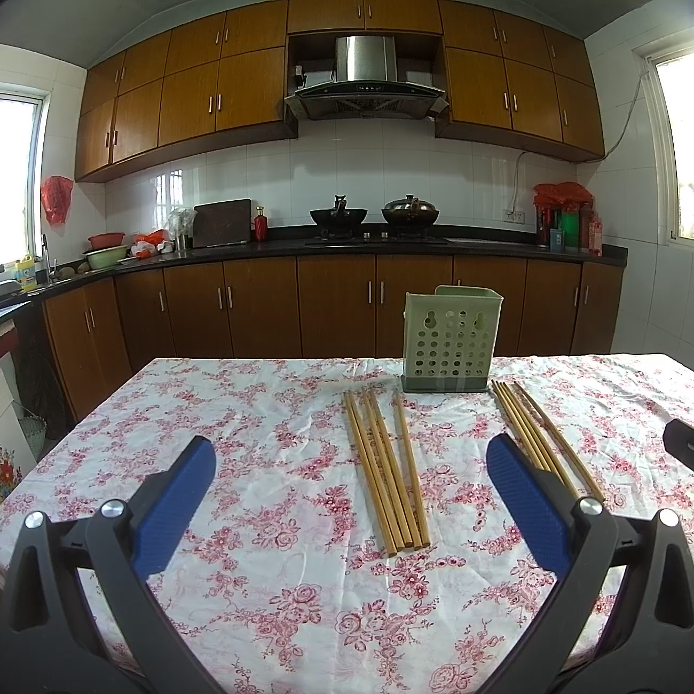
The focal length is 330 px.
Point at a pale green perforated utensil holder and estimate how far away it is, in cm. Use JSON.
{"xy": [451, 341], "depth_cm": 43.0}
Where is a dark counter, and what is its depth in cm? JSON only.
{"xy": [354, 246], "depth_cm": 147.4}
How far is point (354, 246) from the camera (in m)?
1.474
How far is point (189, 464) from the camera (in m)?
0.090
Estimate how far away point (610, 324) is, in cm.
156.9
